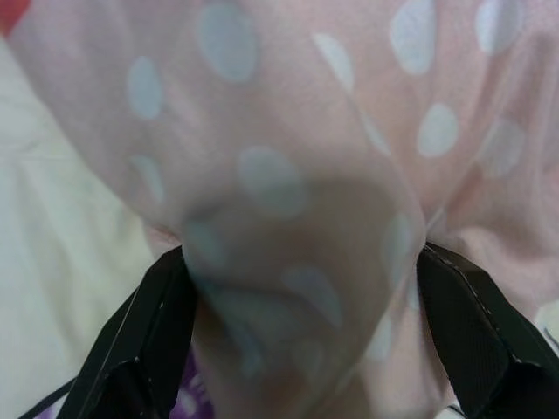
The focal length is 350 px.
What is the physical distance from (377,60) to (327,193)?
0.031m

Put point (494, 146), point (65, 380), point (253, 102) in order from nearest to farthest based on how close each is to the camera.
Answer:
point (253, 102) → point (494, 146) → point (65, 380)

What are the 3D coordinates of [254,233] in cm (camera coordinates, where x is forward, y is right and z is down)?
(7.4, -0.6, 0.6)

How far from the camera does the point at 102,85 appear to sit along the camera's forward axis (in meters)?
0.079

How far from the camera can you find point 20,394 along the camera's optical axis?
110 mm

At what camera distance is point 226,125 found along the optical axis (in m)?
0.067

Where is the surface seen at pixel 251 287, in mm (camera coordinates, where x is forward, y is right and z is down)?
(81, -7, 18)

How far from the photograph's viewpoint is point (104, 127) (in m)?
0.085

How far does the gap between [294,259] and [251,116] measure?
3.1cm

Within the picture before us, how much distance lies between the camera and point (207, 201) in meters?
0.074

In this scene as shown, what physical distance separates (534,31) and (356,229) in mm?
63

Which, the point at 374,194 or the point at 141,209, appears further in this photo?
the point at 141,209

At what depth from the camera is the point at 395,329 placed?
8.9 centimetres

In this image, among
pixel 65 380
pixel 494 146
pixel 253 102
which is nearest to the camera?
pixel 253 102

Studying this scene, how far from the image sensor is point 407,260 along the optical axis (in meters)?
0.084

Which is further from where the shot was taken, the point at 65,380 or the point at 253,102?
the point at 65,380

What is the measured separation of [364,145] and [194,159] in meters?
0.034

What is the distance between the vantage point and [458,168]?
0.089m

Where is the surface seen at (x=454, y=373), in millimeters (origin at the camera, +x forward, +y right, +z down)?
(82, 40, 39)

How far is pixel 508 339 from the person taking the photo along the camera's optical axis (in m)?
0.068

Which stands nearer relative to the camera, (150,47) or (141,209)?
(150,47)

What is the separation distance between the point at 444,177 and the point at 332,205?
0.036 metres

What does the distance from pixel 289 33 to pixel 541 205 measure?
0.278ft
